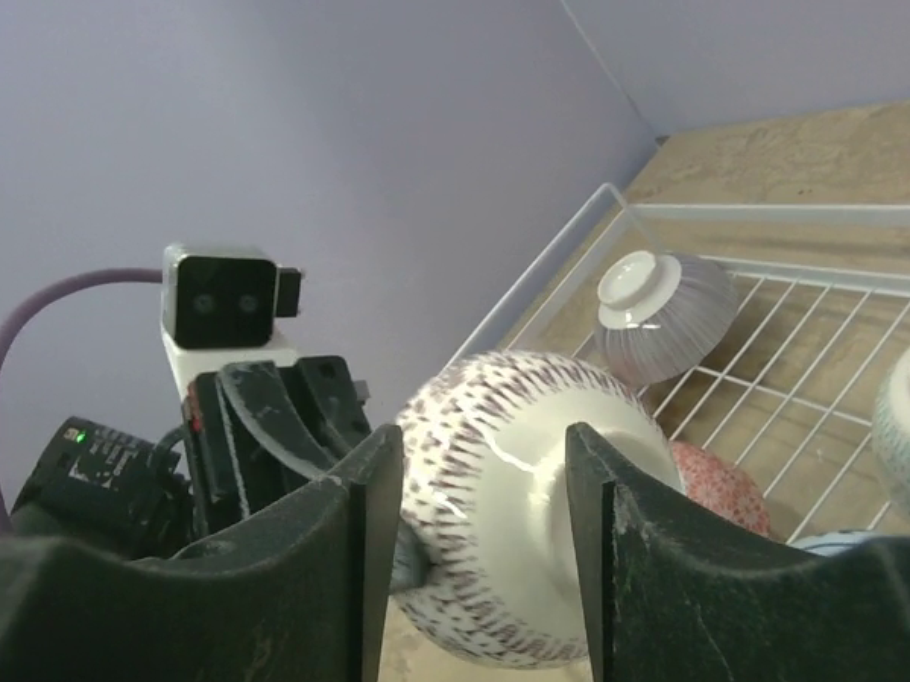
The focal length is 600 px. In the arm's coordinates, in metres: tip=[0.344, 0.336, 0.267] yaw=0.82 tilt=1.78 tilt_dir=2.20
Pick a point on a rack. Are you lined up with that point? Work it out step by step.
Rack: at (777, 401)
Going straight down, the gripper lands at: (558, 499)
Error right in the picture ≈ 0.051 m
Error up in the picture ≈ 0.206 m
Picture right, in the arm's axes = (cos(yaw), sin(yaw)) = (cos(0.82), sin(0.82)) = (0.682, 0.731)
Picture up, in the arm's axes = (-sin(yaw), cos(yaw)) = (-0.731, 0.682)
Move = error right × picture right + error up × picture up = 0.051 × (0.682, 0.731) + 0.206 × (-0.731, 0.682) = (-0.116, 0.178) m
New position = tip + move = (0.344, 0.336) + (-0.116, 0.178) = (0.228, 0.514) m
Distance to move = √((-0.116)² + 0.178²) = 0.212 m
Lined up (within 0.02 m)? 0.212 ≥ 0.02, so no
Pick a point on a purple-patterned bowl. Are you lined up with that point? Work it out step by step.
Purple-patterned bowl: at (483, 505)
Going straight down, the gripper lands at: (558, 499)
Error right in the picture ≈ -0.018 m
Error up in the picture ≈ 0.003 m
Picture right, in the arm's axes = (cos(yaw), sin(yaw)) = (cos(0.82), sin(0.82)) = (0.682, 0.731)
Picture up, in the arm's axes = (-sin(yaw), cos(yaw)) = (-0.731, 0.682)
Move = error right × picture right + error up × picture up = -0.018 × (0.682, 0.731) + 0.003 × (-0.731, 0.682) = (-0.014, -0.011) m
New position = tip + move = (0.344, 0.336) + (-0.014, -0.011) = (0.330, 0.325) m
Distance to move = √((-0.014)² + (-0.011)²) = 0.018 m
Lined up (within 0.02 m)? 0.018 < 0.02, so yes
